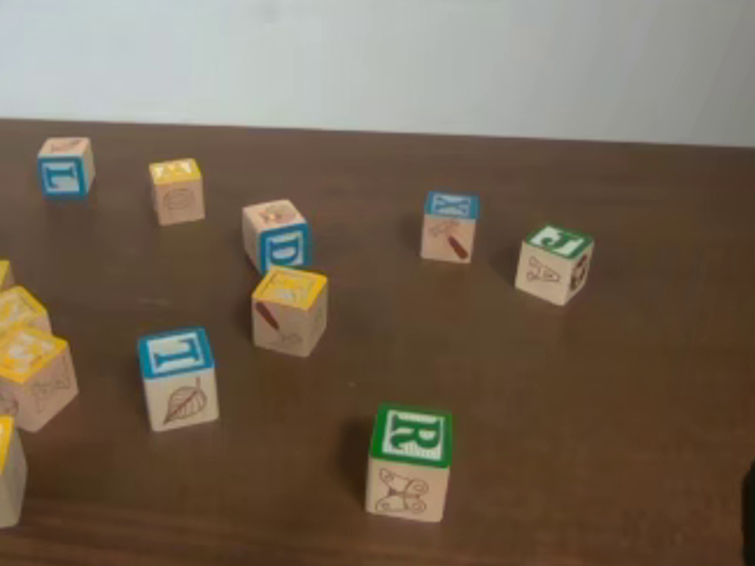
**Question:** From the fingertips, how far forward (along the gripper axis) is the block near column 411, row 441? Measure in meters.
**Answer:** Roughly 0.155 m

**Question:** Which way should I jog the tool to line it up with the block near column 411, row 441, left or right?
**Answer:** Right

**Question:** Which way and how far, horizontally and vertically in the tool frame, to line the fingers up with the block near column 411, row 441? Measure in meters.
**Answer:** Right 0.036 m / down 0.127 m

